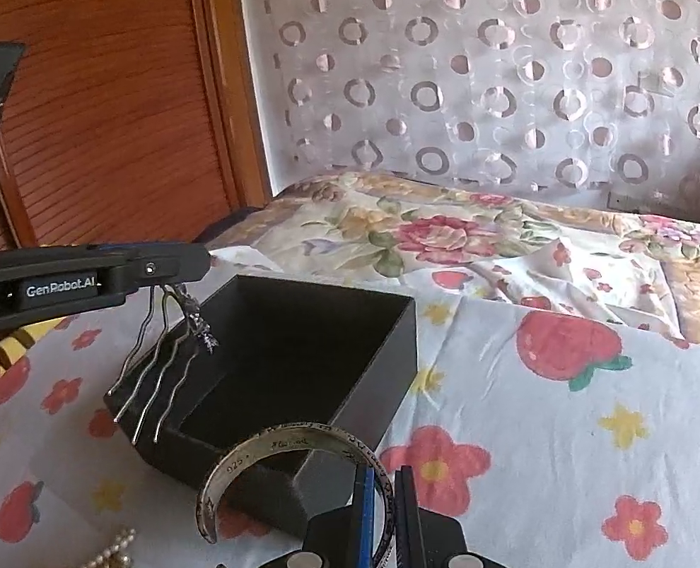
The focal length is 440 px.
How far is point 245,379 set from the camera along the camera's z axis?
279 mm

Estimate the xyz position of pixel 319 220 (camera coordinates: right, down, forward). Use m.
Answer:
(-0.083, -0.177, 1.188)

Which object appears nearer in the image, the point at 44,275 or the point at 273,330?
the point at 44,275

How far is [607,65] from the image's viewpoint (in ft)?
4.767

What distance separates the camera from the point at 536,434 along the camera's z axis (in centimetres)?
21.0

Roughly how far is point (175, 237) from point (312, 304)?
1037 millimetres

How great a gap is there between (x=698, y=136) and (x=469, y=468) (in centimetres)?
199.9

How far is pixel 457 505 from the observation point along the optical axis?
181 mm

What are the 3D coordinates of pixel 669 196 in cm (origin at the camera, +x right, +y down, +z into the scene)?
(140.1, -47.7, 155.5)

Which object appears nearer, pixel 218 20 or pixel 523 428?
pixel 523 428

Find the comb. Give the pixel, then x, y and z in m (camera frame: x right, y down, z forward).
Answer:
(171,355), at (-0.106, 0.038, 0.240)

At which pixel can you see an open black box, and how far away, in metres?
[288,376], 0.276 metres

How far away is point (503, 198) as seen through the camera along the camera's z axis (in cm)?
125.9

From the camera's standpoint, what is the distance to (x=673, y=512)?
148 mm

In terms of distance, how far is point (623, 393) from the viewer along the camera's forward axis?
0.732 feet

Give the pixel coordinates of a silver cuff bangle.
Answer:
(273, 460)

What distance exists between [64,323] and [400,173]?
1.903 meters

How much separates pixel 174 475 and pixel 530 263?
2.831 ft

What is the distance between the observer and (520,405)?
22.9 centimetres

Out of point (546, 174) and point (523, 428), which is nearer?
point (523, 428)
